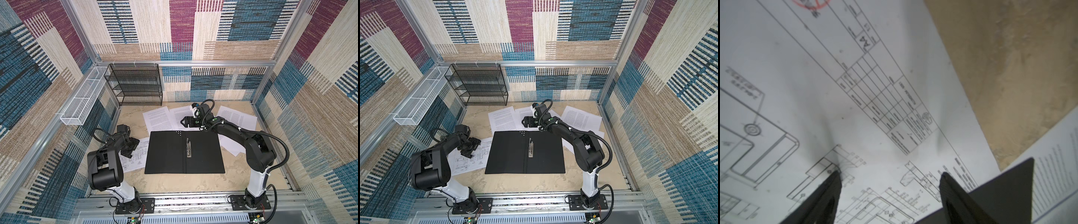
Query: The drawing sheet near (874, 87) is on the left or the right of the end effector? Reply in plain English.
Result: The answer is left.
